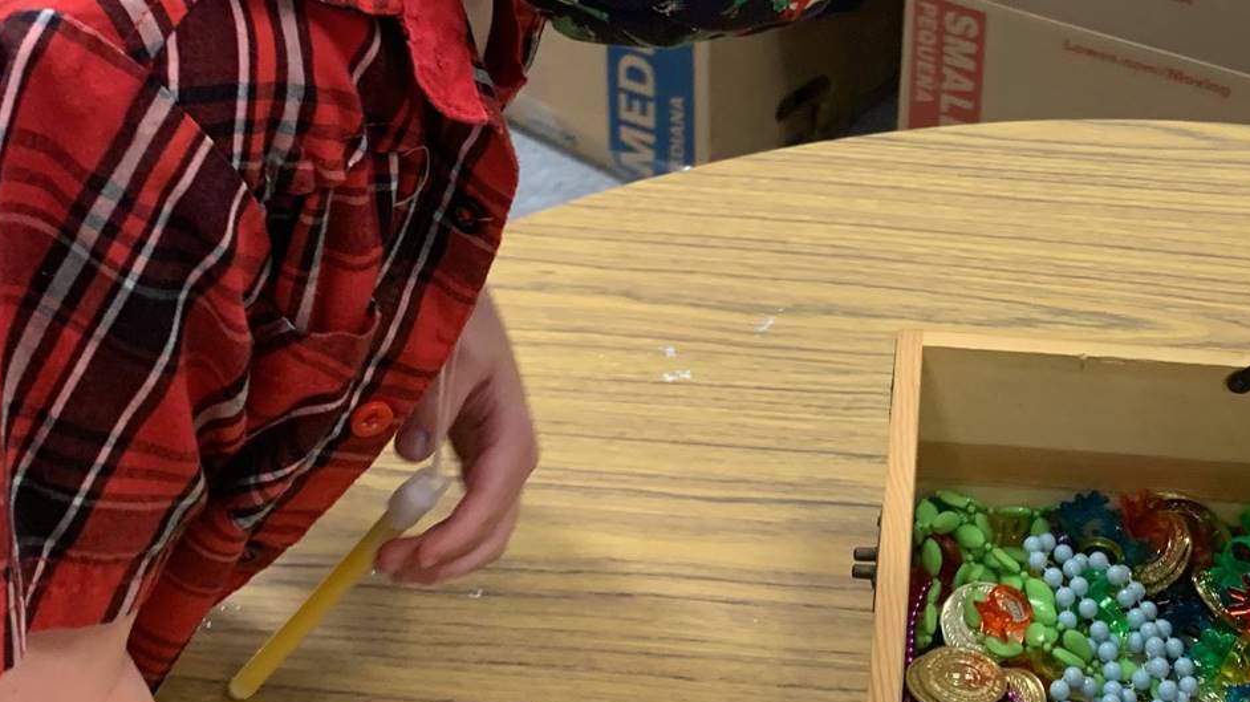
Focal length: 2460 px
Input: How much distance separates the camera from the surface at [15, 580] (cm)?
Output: approx. 59.5 cm
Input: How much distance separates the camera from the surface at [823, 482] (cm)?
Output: approx. 86.2 cm
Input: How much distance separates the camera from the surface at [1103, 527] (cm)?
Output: approx. 85.6 cm
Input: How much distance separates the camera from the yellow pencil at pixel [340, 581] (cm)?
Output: approx. 77.2 cm
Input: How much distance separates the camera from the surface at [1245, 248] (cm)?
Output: approx. 97.8 cm
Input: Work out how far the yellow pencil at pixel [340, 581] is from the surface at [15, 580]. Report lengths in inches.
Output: approx. 7.2 in
